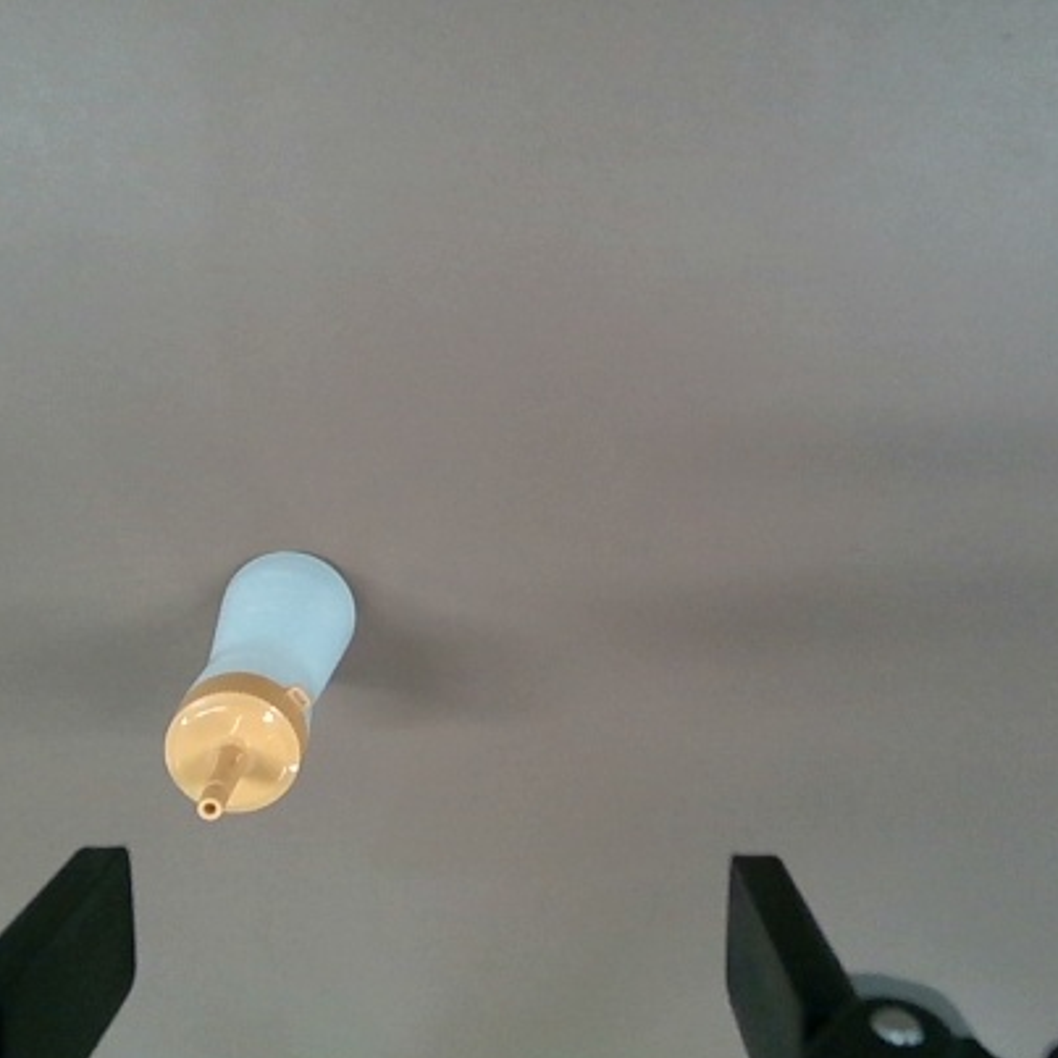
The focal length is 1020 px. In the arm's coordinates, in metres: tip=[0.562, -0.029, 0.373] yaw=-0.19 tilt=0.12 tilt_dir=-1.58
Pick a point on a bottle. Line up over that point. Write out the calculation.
Bottle: at (266, 689)
Where the gripper would land: (461, 455)
Error right in the image ≈ -0.076 m
Error up in the image ≈ -0.066 m
Image right, in the arm's axes = (cos(yaw), sin(yaw)) = (cos(-0.19), sin(-0.19)) = (0.982, -0.189)
Image up, in the arm's axes = (-sin(yaw), cos(yaw)) = (0.189, 0.982)
Move = error right × image right + error up × image up = -0.076 × (0.982, -0.189) + (-0.066) × (0.189, 0.982) = (-0.087, -0.050) m
Target = tip + move = (0.562, -0.029) + (-0.087, -0.050) = (0.475, -0.079) m
Distance to move = √((-0.087)² + (-0.050)²) = 0.100 m
Lined up before the move (within 0.02 m)? 0.100 ≥ 0.02, so no
